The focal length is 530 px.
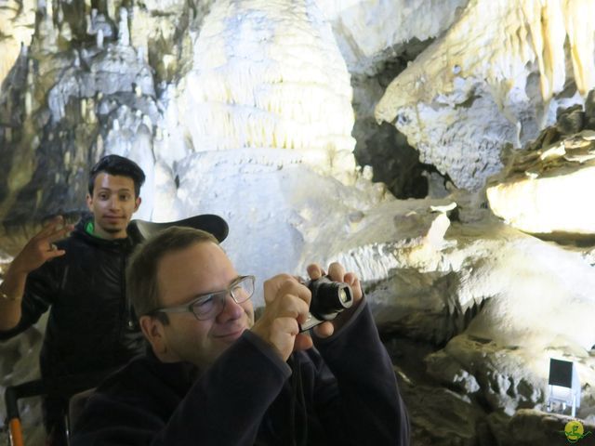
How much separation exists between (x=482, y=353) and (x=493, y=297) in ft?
1.44

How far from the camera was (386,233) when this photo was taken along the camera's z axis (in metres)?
3.18

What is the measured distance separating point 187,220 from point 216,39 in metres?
2.70

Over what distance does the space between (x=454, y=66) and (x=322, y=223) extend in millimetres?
2075

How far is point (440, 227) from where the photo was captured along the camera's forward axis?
9.88 ft

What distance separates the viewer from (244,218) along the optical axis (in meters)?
3.86

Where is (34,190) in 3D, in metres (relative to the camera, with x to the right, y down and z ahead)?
(-2.06, -0.26, 4.18)

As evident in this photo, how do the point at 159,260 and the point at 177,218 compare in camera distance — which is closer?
the point at 159,260

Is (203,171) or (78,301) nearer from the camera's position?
(78,301)

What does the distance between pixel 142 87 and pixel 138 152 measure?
25.4 inches

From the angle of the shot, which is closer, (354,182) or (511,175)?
(511,175)

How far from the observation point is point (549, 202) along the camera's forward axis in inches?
100

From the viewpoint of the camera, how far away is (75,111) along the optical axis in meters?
4.12

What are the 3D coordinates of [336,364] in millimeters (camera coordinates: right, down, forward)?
(59, 218, 821)

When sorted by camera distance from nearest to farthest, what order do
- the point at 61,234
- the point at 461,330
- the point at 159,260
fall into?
1. the point at 159,260
2. the point at 61,234
3. the point at 461,330

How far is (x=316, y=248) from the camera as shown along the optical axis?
3.55 metres

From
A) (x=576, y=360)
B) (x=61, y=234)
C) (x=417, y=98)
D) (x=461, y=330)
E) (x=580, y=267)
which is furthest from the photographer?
(x=417, y=98)

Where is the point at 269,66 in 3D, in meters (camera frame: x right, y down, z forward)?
(-0.21, -1.16, 3.95)

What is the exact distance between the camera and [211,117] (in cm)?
407

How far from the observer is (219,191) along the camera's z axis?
396 centimetres

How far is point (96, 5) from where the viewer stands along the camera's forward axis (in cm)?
456

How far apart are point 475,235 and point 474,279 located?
349mm

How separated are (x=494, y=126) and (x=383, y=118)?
3.69 feet
